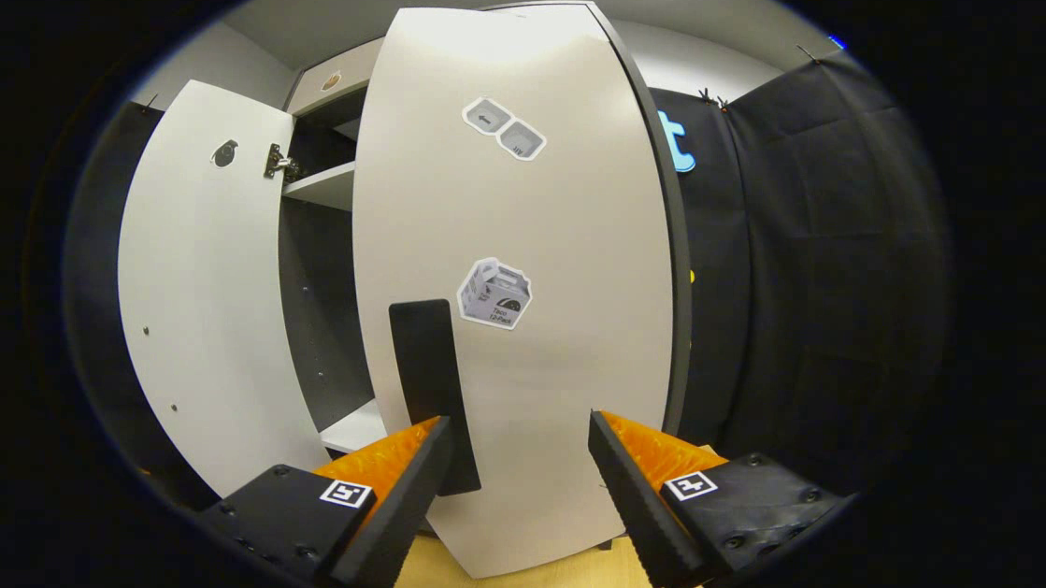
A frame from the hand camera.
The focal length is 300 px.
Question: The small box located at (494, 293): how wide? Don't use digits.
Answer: fifty-five millimetres

